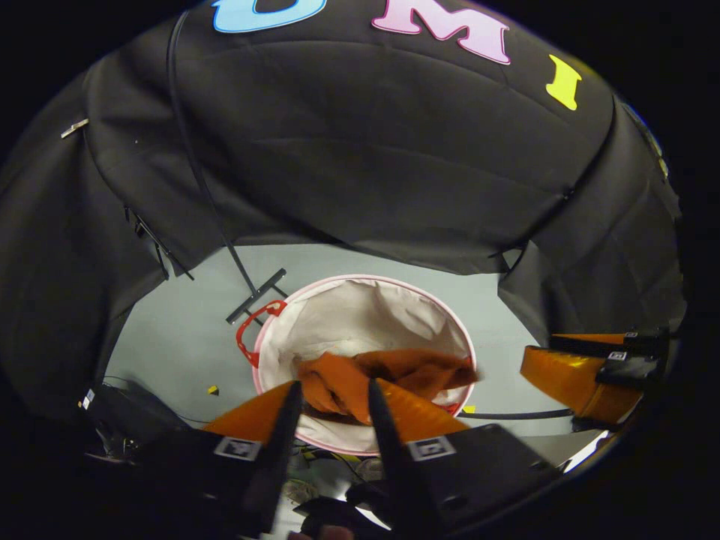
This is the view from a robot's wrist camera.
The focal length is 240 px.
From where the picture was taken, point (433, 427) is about 85 millimetres away.
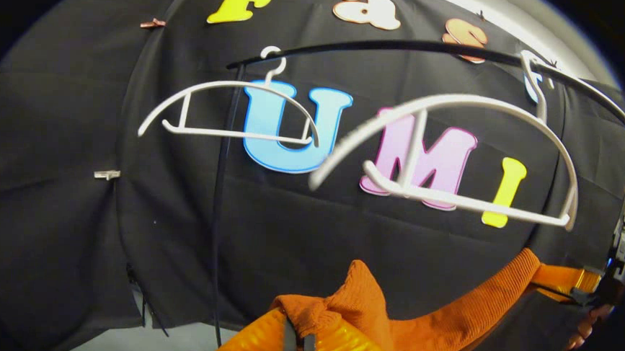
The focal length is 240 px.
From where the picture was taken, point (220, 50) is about 651 millimetres away.
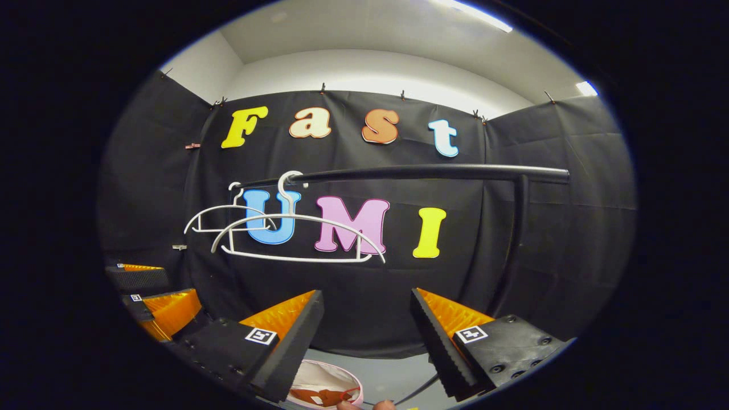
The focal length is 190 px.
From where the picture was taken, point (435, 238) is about 902 millimetres away.
